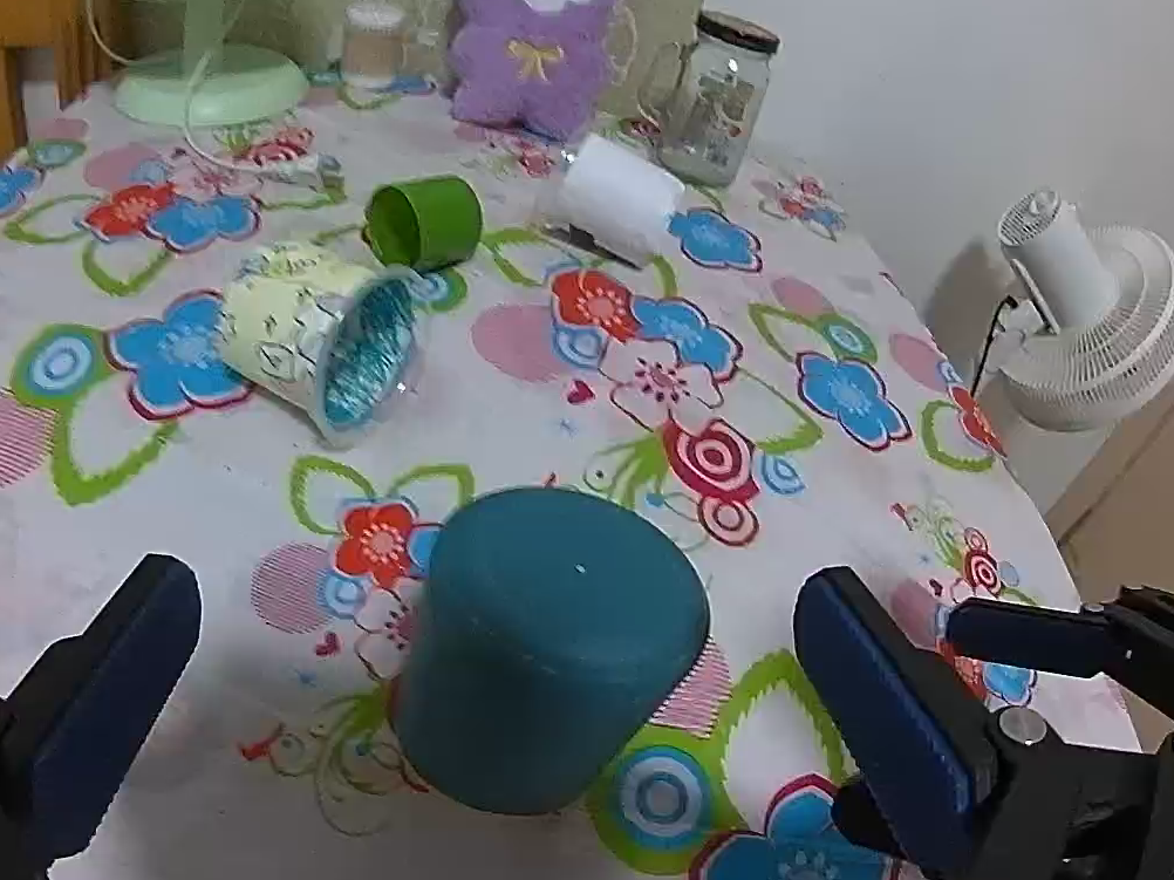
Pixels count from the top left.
**If this photo were mirrored by mistake, on which side of the white floor fan would the purple plush toy appear, left or right?**
right

**Within the frame, could more equal-width items be lined up side by side to the left of the white floor fan than to its right?**
yes

**If you traced a finger across the picture starting from its left side, would it hit the patterned cup at pixel x=322, y=347 after the white cup at pixel x=615, y=200?**
no

**Compared with the white floor fan, does the patterned cup at pixel x=322, y=347 need the focus ring turned more toward infinity?**
no

**Suppose the image is rotated 180 degrees. Which of the teal cup at pixel x=545, y=663 or the white floor fan would end up nearer the top edge?**
the teal cup

**In the camera's image, would moving the white cup at pixel x=615, y=200 straight to the right head it toward the patterned cup at pixel x=322, y=347?**
no

